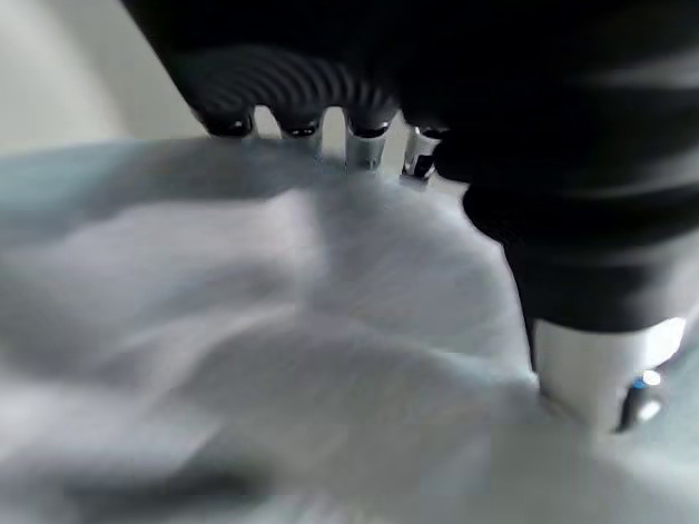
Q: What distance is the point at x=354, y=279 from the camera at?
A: 10.5 cm
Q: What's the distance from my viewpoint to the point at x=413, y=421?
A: 8.0 cm
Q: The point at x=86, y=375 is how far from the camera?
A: 8.3 cm
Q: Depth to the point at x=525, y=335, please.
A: 7.4 cm
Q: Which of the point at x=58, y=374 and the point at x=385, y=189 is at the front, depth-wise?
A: The point at x=58, y=374
